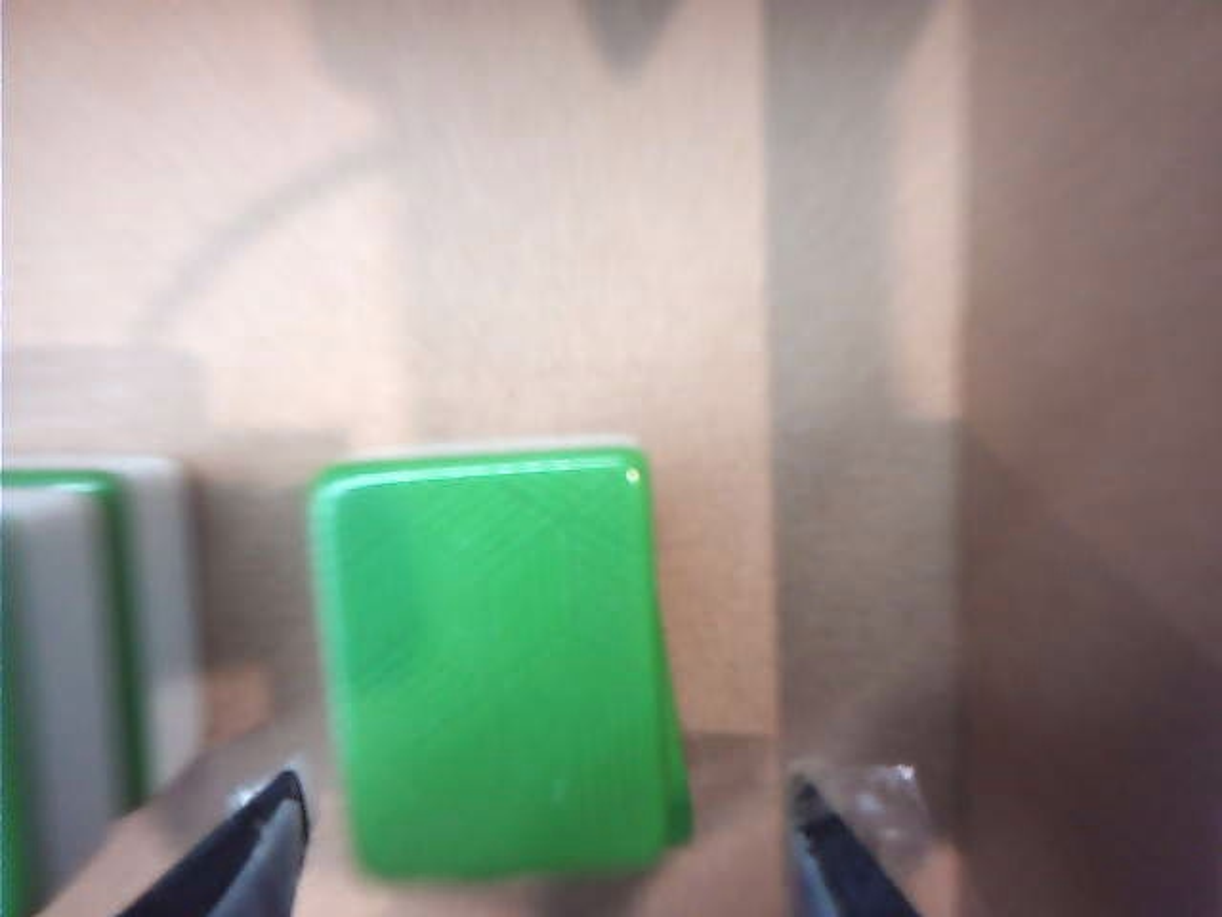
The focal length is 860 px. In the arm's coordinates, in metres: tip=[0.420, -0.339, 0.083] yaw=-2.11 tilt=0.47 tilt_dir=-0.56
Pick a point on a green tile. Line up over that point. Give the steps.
Green tile: at (499, 658)
Spot straight below the gripper: (542, 808)
Gap right in the image: about -0.003 m
Gap up in the image: about 0.020 m
Image right, in the arm's axes = (cos(yaw), sin(yaw)) = (cos(-2.11), sin(-2.11)) = (-0.513, -0.858)
Image up, in the arm's axes = (-sin(yaw), cos(yaw)) = (0.858, -0.513)
Move = gap right * image right + gap up * image up = -0.003 * (-0.513, -0.858) + 0.020 * (0.858, -0.513) = (0.019, -0.008) m
Target = tip + move = (0.420, -0.339) + (0.019, -0.008) = (0.439, -0.347) m
Distance to move = sqrt(0.019^2 + (-0.008)^2) = 0.021 m
Lined up before the move (within 0.02 m)? 0.021 >= 0.02, so no
